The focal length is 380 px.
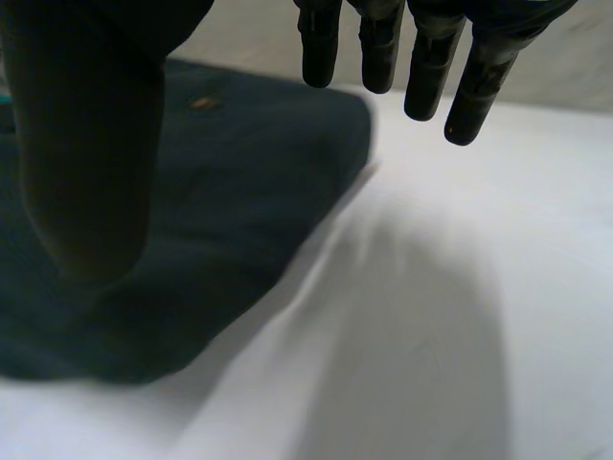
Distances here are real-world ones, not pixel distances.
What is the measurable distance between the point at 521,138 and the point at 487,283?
0.309 meters

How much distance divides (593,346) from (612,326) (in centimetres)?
2.0

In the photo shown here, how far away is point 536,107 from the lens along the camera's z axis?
0.570 metres

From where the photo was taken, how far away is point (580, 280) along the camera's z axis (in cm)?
20.8

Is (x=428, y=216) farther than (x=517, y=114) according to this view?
No

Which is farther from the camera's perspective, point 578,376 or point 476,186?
point 476,186

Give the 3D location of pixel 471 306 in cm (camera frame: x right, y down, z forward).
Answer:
(8.5, 4.0, 18.9)

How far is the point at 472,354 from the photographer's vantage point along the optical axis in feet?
0.541

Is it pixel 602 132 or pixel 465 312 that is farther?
pixel 602 132

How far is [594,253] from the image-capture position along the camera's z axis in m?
0.231

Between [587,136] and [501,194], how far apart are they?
0.260m

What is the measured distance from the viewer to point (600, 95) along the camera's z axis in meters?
0.536

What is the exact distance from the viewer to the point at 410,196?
0.947 ft

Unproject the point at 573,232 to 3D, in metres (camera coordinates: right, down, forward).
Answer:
(0.182, 0.004, 0.252)

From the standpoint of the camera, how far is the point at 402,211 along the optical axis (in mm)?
269

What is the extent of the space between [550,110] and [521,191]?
0.352 meters

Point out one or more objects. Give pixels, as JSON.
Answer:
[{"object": "trousers", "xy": [192, 220]}]

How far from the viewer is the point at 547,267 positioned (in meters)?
0.217
